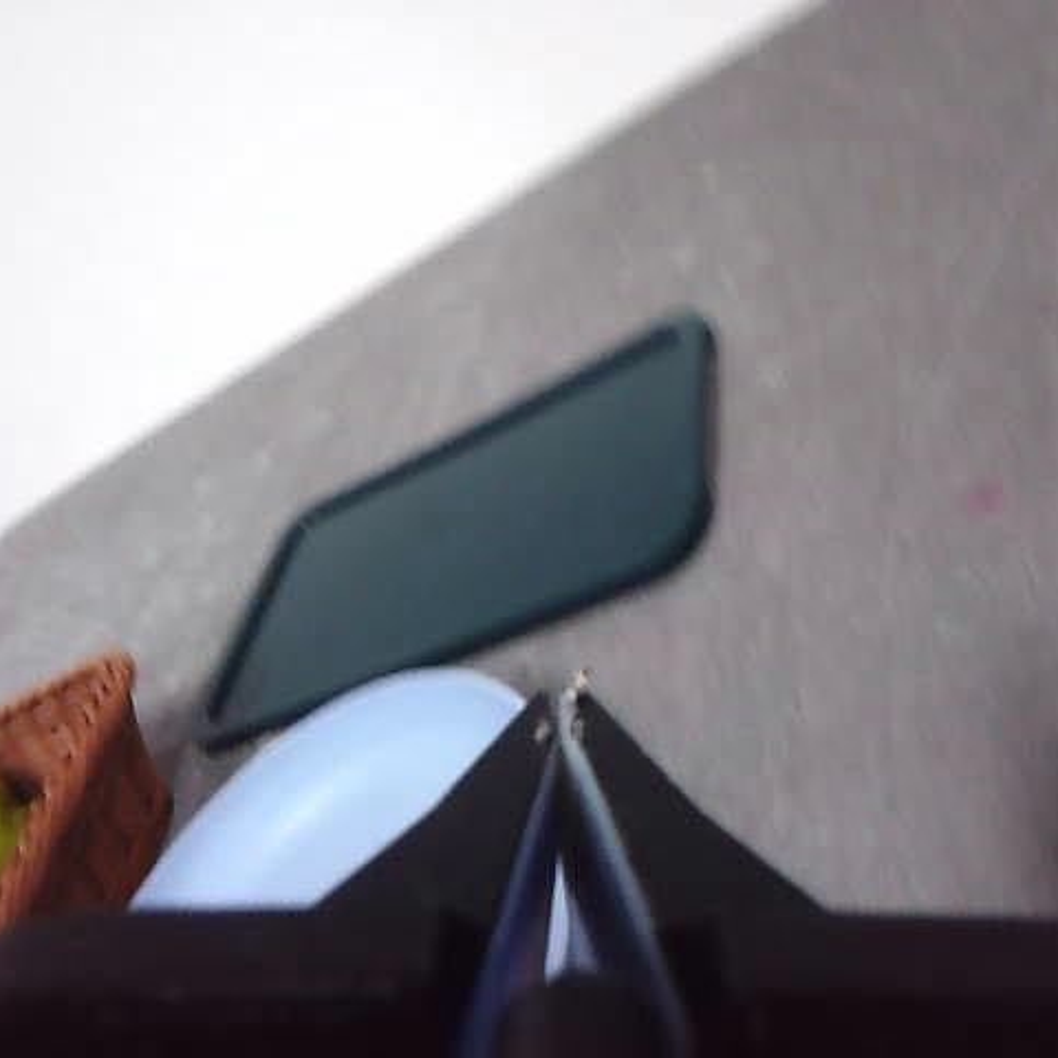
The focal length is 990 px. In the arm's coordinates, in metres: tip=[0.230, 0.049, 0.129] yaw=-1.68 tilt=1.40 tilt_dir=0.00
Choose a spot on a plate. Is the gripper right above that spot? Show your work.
Plate: at (336, 805)
Going straight down, the gripper lands: below the picture
Error right in the picture: about -0.169 m
Error up in the picture: about 0.158 m
Picture right, in the arm's axes = (cos(yaw), sin(yaw)) = (cos(-1.68), sin(-1.68)) = (-0.109, -0.994)
Picture up, in the arm's axes = (-sin(yaw), cos(yaw)) = (0.994, -0.109)
Move = error right * picture right + error up * picture up = -0.169 * (-0.109, -0.994) + 0.158 * (0.994, -0.109) = (0.175, 0.151) m
Goal = tip + move = (0.230, 0.049) + (0.175, 0.151) = (0.405, 0.200) m
Distance to move = sqrt(0.175^2 + 0.151^2) = 0.231 m
Lined up (within 0.02 m)? 0.231 >= 0.02, so no
